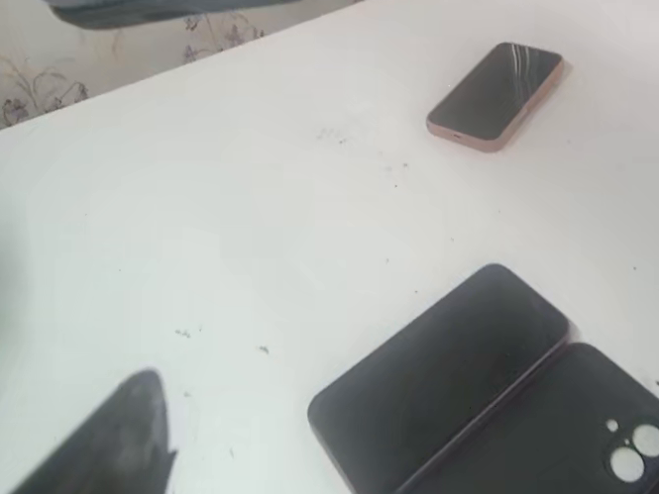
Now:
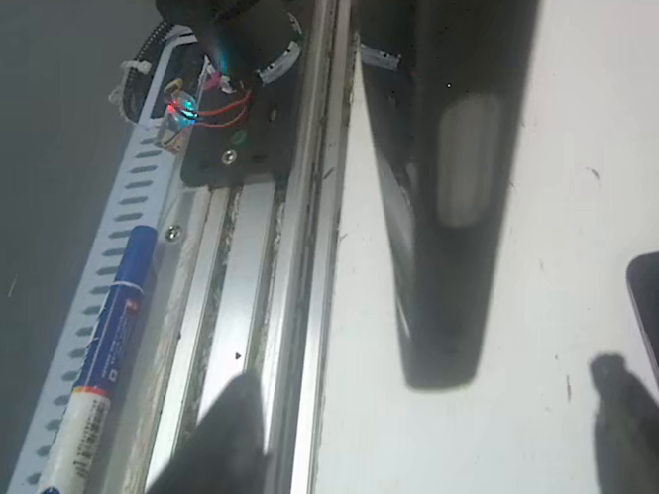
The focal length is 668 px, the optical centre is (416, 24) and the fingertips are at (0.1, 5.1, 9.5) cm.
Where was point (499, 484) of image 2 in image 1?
out of view
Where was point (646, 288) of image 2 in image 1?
[326, 419]
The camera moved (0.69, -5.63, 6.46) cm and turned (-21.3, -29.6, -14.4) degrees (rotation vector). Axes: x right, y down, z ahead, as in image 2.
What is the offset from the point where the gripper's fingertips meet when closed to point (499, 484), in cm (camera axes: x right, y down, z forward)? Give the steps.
Match in image 1: out of view, so can't triangulate
Depth by eye ~ 28.5 cm
Right of the camera ~ 3.6 cm
Down from the camera ~ 18.4 cm
From the fingertips = (right, down, depth) - fingertips = (3.6, 18.4, 28.5) - (0.1, 5.1, 9.5) = (3.5, 13.3, 19.0) cm
Between the fingers? no
